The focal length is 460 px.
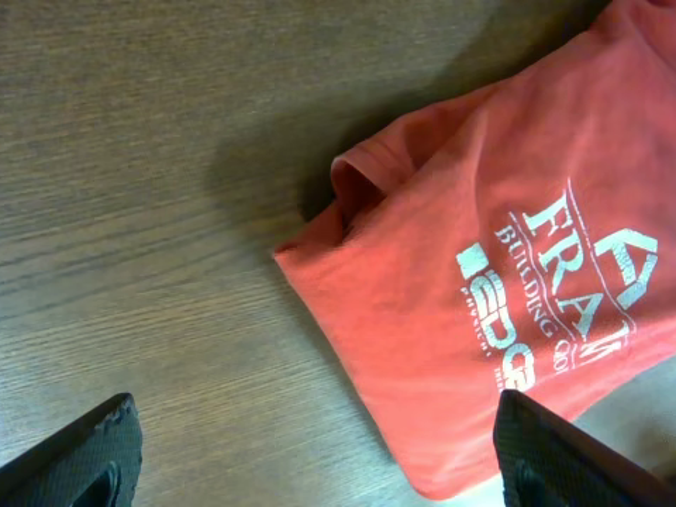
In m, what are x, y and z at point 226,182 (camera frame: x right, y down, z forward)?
(-0.045, -0.028, 0.181)

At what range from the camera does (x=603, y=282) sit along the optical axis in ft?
0.762

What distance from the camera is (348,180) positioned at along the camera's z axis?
18.6 cm

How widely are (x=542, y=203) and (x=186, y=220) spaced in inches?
6.11

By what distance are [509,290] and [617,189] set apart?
0.242 ft

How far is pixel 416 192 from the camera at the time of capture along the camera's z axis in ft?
0.591

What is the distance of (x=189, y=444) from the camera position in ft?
0.718

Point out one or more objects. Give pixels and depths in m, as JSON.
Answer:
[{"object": "red-orange T-shirt", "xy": [434, 351], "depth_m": 0.210}]

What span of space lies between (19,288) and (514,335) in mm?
212

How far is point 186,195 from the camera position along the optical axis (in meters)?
0.177

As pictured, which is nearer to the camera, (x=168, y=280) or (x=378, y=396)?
(x=168, y=280)

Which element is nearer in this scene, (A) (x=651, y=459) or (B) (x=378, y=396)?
(B) (x=378, y=396)

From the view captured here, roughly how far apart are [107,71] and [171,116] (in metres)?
0.025

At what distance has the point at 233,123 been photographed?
17.4 centimetres

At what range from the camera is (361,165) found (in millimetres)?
177

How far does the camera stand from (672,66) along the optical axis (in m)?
0.224

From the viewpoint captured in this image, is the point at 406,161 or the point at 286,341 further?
the point at 286,341

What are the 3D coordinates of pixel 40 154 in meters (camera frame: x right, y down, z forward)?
(-0.103, -0.034, 0.154)
